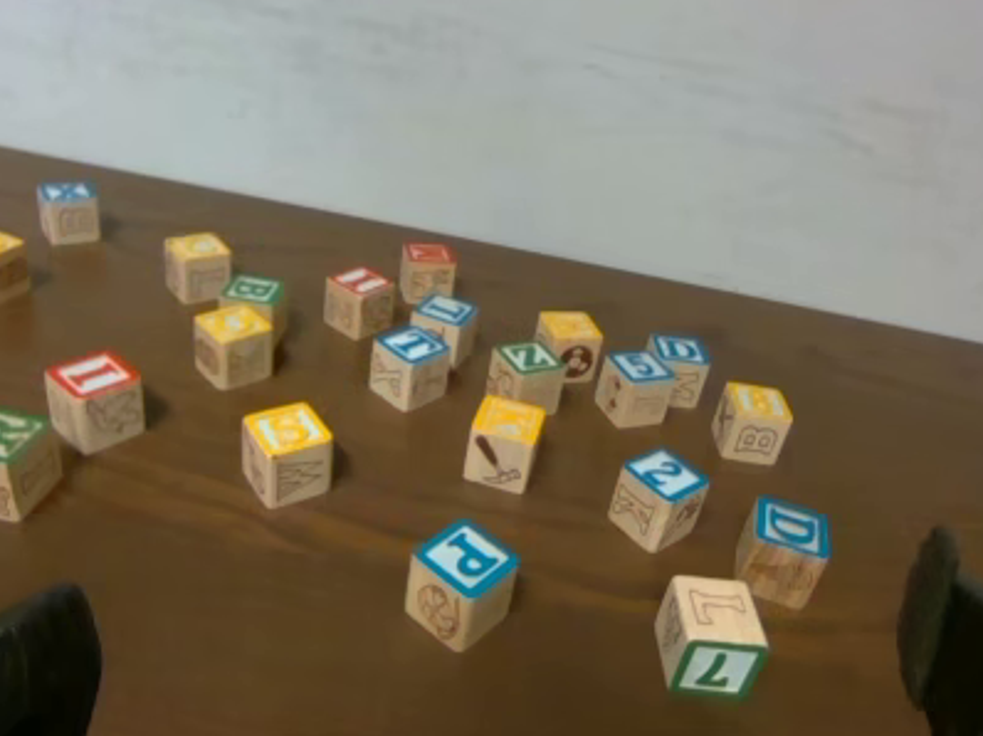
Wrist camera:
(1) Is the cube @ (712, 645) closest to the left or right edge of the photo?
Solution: right
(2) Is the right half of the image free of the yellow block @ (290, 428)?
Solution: yes
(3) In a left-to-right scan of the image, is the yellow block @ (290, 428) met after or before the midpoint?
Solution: before
